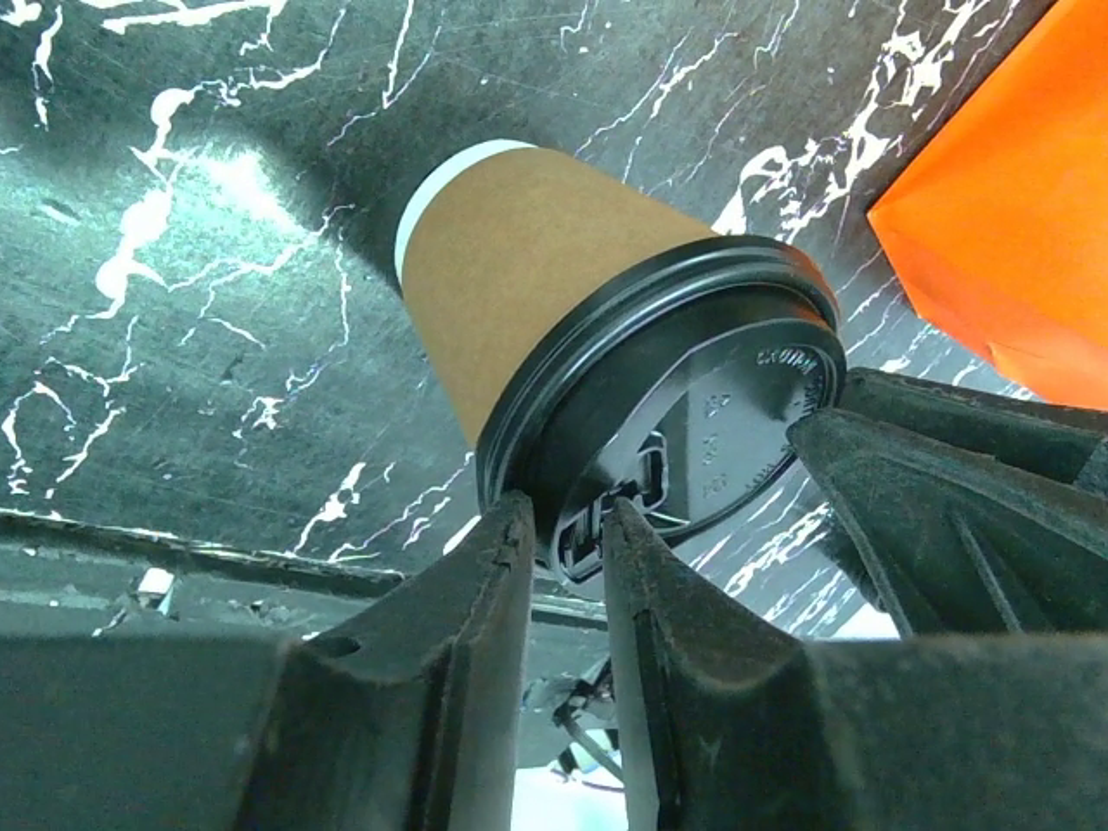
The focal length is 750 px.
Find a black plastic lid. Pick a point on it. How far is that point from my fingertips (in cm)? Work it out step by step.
Where the fingertips would meet: pixel (563, 511), depth ≈ 14.9 cm
Black plastic lid: pixel (657, 397), depth ≈ 13.3 cm
Forward = object depth - fingertip depth = 13.3 - 14.9 = -1.6 cm
Right of the fingertips ≈ 1.7 cm
Down from the fingertips ≈ -2.2 cm
Total distance = √(forward² + right² + down²) = √((-1.6)² + 1.7² + (-2.2)²) = 3.2 cm
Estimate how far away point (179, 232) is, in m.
0.174
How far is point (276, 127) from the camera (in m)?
0.170
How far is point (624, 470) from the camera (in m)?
0.142
